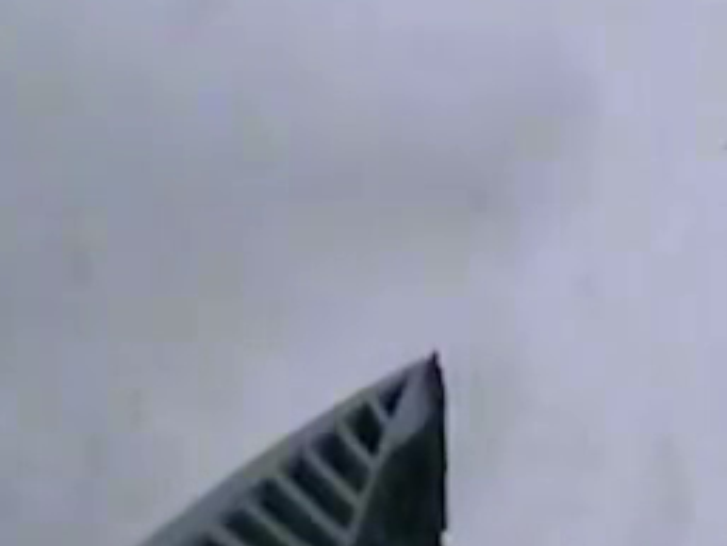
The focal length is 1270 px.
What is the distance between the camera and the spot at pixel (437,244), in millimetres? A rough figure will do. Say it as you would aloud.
One hundred sixty-nine millimetres.
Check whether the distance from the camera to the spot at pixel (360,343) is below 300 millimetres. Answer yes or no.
Yes.
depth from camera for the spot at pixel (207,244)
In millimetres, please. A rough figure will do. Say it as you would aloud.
One hundred sixty-nine millimetres.
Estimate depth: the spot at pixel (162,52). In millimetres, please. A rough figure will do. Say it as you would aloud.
One hundred seventy millimetres.
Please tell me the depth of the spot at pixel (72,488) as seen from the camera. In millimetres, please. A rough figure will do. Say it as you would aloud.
One hundred sixty-nine millimetres.
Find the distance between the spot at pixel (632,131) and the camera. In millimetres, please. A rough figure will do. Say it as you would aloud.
One hundred sixty-nine millimetres.
